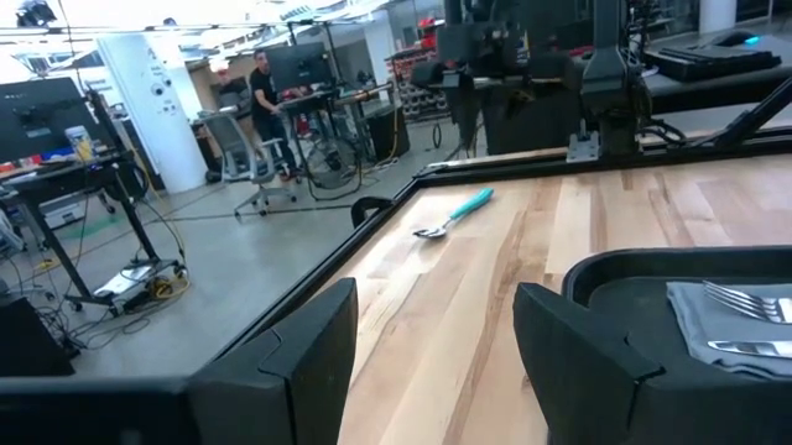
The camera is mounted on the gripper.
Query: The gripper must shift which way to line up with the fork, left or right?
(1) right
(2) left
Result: 1
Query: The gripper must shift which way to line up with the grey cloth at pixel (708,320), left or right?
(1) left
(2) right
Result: 2
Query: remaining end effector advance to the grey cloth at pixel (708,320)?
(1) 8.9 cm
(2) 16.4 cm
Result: 2
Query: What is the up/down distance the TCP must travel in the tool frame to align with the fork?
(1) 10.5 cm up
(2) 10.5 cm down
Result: 2
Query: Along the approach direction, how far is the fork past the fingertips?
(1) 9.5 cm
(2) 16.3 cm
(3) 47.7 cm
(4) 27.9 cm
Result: 2
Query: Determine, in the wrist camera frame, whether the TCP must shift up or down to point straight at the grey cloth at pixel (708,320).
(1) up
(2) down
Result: 2
